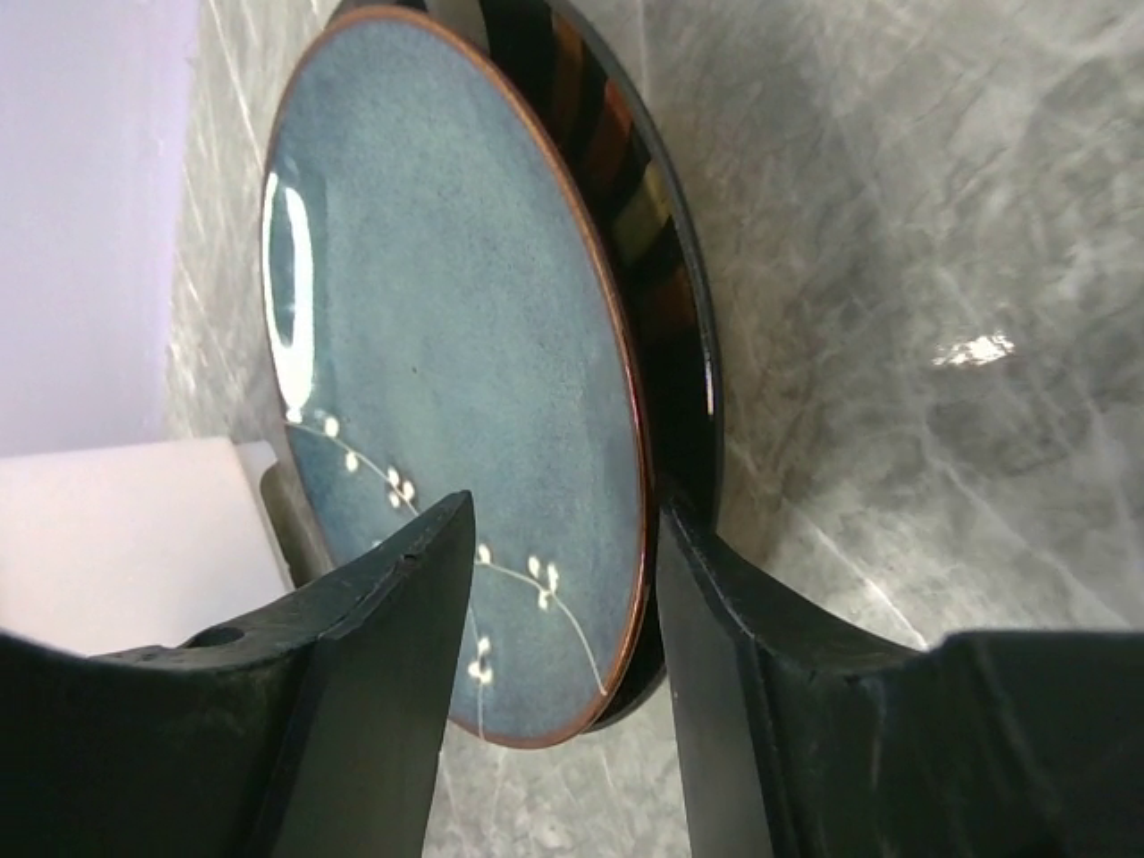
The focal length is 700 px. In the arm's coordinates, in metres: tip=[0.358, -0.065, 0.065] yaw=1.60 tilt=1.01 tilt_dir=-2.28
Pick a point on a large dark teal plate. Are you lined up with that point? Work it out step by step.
Large dark teal plate: at (447, 322)
Spot straight below the gripper: (725, 461)
Error right in the picture ≈ -0.090 m
Error up in the picture ≈ 0.031 m
Picture right, in the arm's axes = (cos(yaw), sin(yaw)) = (cos(1.60), sin(1.60)) = (-0.029, 1.000)
Picture up, in the arm's axes = (-sin(yaw), cos(yaw)) = (-1.000, -0.029)
Move = error right * picture right + error up * picture up = -0.090 * (-0.029, 1.000) + 0.031 * (-1.000, -0.029) = (-0.028, -0.091) m
Target = tip + move = (0.358, -0.065) + (-0.028, -0.091) = (0.330, -0.156) m
Distance to move = sqrt((-0.028)^2 + (-0.091)^2) = 0.095 m
Lined up (within 0.02 m)? 0.095 >= 0.02, so no
